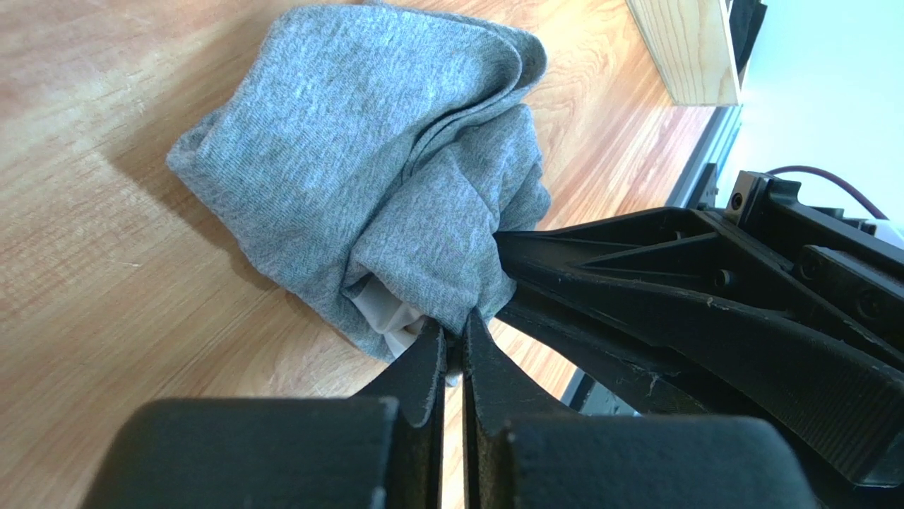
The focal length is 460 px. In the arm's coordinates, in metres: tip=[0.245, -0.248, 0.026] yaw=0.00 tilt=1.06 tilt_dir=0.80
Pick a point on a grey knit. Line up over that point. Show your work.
Grey knit: pixel (359, 165)
Where the gripper would land: (456, 317)
Gap right in the picture ≈ -0.036 m
Gap up in the picture ≈ 0.048 m
Picture right, in the arm's axes = (cos(yaw), sin(yaw)) = (cos(0.00), sin(0.00)) = (1.000, 0.000)
Picture up, in the arm's axes = (-sin(yaw), cos(yaw)) = (0.000, 1.000)
Move = gap right × picture right + gap up × picture up = -0.036 × (1.000, 0.000) + 0.048 × (0.000, 1.000) = (-0.036, 0.048) m
Goal = tip + move = (0.245, -0.248) + (-0.036, 0.048) = (0.209, -0.200) m
Length of the move = √((-0.036)² + 0.048²) = 0.060 m
Lined up before the move (within 0.02 m)? 0.060 ≥ 0.02, so no
